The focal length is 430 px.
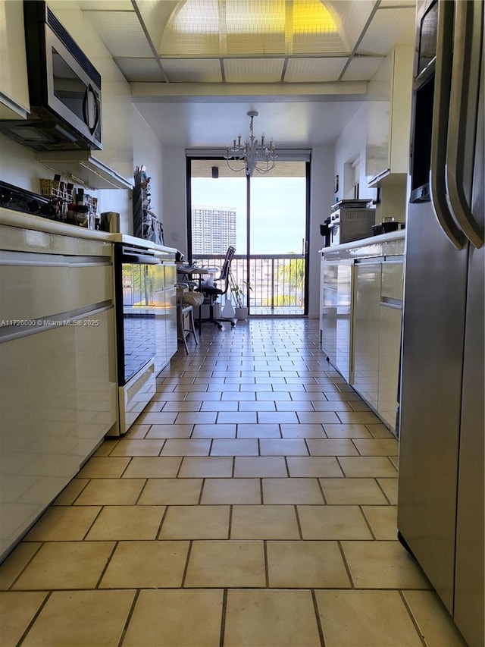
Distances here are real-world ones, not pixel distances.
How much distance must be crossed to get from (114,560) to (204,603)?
12.2 inches

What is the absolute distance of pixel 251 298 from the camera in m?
7.26

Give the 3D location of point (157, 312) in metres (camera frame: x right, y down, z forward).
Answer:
(-0.61, -0.08, 3.05)

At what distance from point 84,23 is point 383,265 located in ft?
7.56

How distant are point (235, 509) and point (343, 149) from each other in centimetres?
526

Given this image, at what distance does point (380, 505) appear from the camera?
1.48m

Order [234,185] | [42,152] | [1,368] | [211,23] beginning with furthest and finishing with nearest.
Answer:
[234,185] → [211,23] → [42,152] → [1,368]

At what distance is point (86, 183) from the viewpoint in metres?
3.08

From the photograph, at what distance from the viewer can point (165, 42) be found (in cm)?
305

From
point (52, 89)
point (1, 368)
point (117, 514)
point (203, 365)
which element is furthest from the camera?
point (203, 365)

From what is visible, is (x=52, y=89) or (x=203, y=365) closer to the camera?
(x=52, y=89)

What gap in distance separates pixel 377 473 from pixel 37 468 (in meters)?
1.24

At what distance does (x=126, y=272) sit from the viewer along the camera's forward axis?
210cm

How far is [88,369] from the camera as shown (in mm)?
1675

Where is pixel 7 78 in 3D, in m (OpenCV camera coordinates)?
(-0.90, -0.94, 1.63)

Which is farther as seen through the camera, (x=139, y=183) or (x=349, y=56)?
(x=139, y=183)

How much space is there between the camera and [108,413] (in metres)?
1.92

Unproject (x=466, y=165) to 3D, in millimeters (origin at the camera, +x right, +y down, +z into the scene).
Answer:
(437, -308, 835)

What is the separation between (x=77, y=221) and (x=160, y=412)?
1.12 metres

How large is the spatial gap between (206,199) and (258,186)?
0.85 meters

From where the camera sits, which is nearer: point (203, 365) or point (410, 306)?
point (410, 306)

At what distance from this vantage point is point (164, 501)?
4.91ft

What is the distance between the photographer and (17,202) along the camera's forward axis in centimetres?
191
